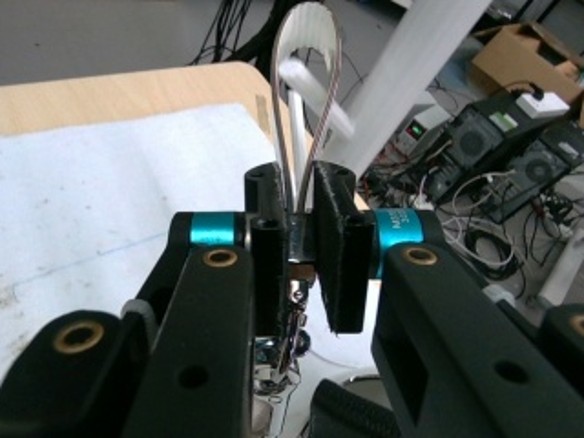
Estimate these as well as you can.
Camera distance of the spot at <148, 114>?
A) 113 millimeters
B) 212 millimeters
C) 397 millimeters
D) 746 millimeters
C

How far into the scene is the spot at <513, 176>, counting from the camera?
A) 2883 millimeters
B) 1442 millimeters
B

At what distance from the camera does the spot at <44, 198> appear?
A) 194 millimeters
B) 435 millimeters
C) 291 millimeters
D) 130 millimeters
C

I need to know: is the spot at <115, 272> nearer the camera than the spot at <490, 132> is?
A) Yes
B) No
A

